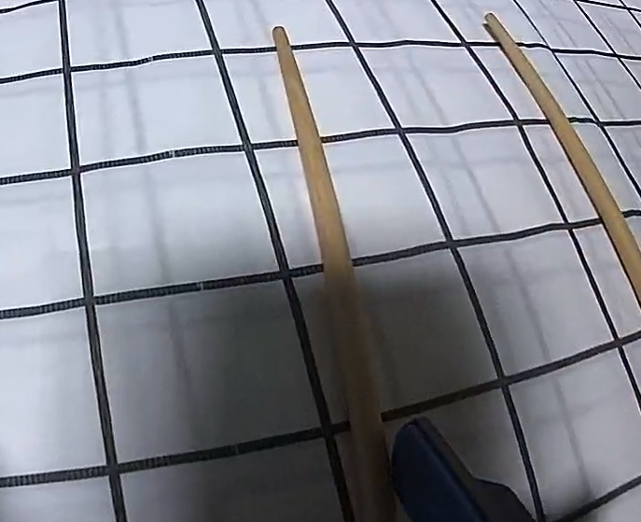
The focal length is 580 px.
The range from the camera to the spot at [360, 521] is 11.4 cm.
Between the spot at [342, 354] and the spot at [341, 35], the one that comes first in depth is the spot at [342, 354].
Out of the spot at [136, 145] and the spot at [213, 458], closest to the camera is the spot at [213, 458].
Of the two, the spot at [265, 200] and the spot at [635, 268], the one nearest the camera is the spot at [265, 200].
